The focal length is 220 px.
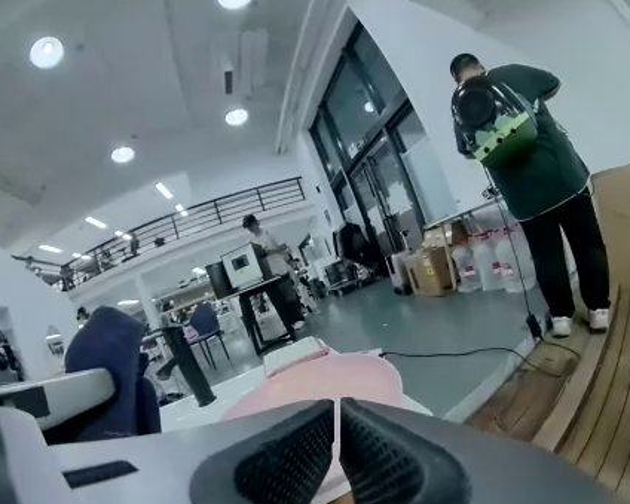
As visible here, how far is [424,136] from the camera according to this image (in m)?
3.06

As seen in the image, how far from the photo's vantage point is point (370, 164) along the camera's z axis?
170.02 inches

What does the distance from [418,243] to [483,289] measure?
6.464 ft

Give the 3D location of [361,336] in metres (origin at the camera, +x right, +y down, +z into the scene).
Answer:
(0.409, 0.741, 1.855)

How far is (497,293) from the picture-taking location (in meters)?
1.54

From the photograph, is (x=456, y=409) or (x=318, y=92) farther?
(x=318, y=92)

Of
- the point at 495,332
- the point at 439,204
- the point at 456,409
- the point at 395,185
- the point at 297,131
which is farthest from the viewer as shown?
the point at 297,131

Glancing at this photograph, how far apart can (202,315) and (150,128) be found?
5.33 metres

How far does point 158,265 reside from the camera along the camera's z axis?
17.834 ft

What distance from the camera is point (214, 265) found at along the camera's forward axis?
9.612 feet

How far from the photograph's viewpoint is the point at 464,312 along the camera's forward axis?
147.8 cm

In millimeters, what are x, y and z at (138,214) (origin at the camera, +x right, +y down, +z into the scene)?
(-4881, -1174, 5576)

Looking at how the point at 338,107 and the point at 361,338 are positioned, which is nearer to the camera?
the point at 361,338

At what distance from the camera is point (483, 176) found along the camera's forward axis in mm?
1982

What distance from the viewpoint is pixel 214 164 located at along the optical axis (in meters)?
6.23

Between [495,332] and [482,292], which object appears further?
[482,292]

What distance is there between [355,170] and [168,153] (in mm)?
5136

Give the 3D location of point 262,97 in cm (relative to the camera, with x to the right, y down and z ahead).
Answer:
(-140.9, -405.6, 546.6)

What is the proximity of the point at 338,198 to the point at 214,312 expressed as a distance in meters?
4.35

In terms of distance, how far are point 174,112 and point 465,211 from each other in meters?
6.59

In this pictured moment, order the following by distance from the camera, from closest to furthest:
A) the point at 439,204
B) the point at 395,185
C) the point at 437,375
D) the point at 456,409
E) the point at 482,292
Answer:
the point at 456,409 → the point at 437,375 → the point at 482,292 → the point at 439,204 → the point at 395,185

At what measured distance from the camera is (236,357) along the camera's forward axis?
105.66 inches

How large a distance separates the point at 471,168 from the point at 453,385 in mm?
2282
